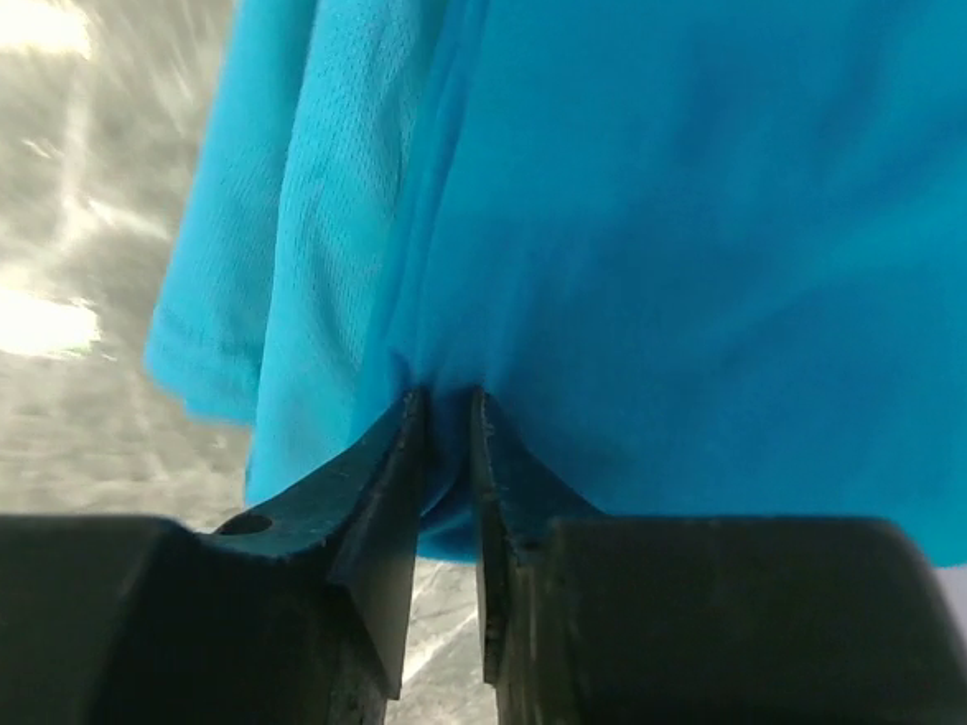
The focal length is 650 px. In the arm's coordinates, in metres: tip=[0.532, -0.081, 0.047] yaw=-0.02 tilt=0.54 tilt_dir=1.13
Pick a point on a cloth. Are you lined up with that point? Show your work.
Cloth: at (689, 229)
Going straight down, the gripper lands at: (446, 406)
Offset right in the picture ≈ 0.059 m
Offset up in the picture ≈ 0.036 m
Picture right, in the arm's axes = (cos(yaw), sin(yaw)) = (cos(-0.02), sin(-0.02)) = (1.000, -0.020)
Picture up, in the arm's axes = (-sin(yaw), cos(yaw)) = (0.020, 1.000)
Move = offset right × picture right + offset up × picture up = 0.059 × (1.000, -0.020) + 0.036 × (0.020, 1.000) = (0.060, 0.035) m
Goal = tip + move = (0.532, -0.081) + (0.060, 0.035) = (0.592, -0.046) m
Distance to move = √(0.060² + 0.035²) = 0.069 m
Lined up (within 0.02 m)? 0.069 ≥ 0.02, so no
